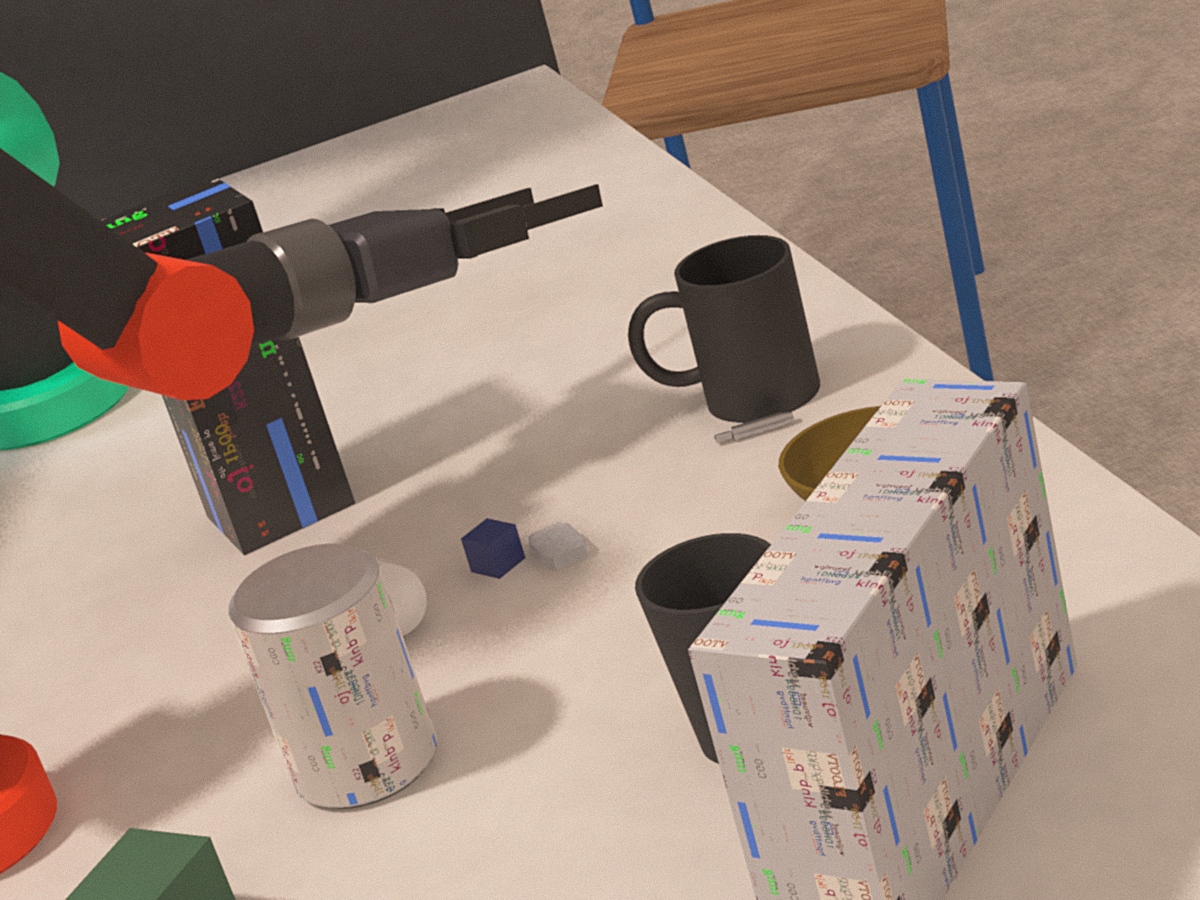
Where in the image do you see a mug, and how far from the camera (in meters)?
(738, 329), 1.316 meters

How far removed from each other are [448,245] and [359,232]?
2.14 inches

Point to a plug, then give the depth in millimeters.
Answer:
[755, 427], 1324 millimeters

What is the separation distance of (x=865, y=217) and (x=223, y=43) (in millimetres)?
1737

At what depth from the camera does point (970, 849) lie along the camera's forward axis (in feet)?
3.123

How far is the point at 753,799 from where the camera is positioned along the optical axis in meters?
0.887

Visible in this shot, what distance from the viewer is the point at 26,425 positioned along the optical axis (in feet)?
5.142

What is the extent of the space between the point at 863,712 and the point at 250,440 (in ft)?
1.879

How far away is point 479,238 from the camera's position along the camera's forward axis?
4.190ft

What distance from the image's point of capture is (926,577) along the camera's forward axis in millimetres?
902

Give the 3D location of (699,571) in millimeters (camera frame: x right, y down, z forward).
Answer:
(46, 57, 1057)

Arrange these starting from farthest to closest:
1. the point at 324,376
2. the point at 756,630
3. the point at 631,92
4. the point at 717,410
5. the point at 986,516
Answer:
the point at 631,92 → the point at 324,376 → the point at 717,410 → the point at 986,516 → the point at 756,630

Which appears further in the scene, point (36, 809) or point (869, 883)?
point (36, 809)

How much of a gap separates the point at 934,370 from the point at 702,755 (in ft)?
1.225

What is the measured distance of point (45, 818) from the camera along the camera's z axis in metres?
1.135

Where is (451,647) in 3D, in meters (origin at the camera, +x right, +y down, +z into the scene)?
(-0.079, 0.105, 1.203)

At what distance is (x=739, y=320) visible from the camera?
131.3cm

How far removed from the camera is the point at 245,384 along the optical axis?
4.329ft

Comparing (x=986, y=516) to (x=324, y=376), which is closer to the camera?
(x=986, y=516)
